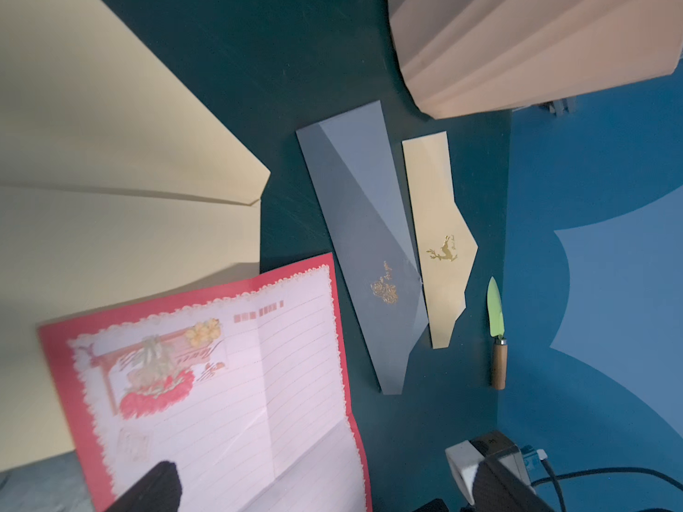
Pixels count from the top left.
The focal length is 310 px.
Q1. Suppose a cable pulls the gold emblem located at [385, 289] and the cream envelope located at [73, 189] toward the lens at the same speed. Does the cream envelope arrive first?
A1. Yes

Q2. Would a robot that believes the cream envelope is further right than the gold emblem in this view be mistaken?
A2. Yes

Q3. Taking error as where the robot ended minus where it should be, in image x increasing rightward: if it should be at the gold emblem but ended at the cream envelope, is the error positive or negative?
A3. Negative

